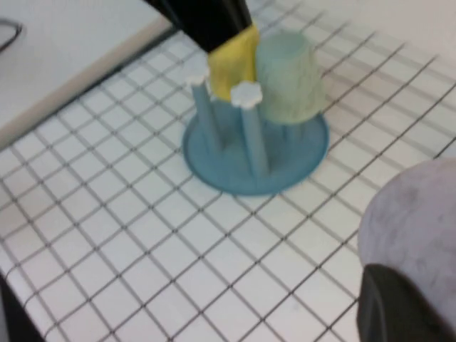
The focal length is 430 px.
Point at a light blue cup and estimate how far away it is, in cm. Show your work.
Pixel: (288, 78)
Edges: (285, 33), (294, 123)
Size in pixels = sqrt((294 - 285)^2 + (123 - 33)^2) = 90 px
True size: about 9.7 cm
Depth = focal length * true size / size in pixels = 430 * 9.7 / 90 = 46.3 cm
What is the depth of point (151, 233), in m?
0.50
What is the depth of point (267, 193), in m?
0.50
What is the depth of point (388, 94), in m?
0.57
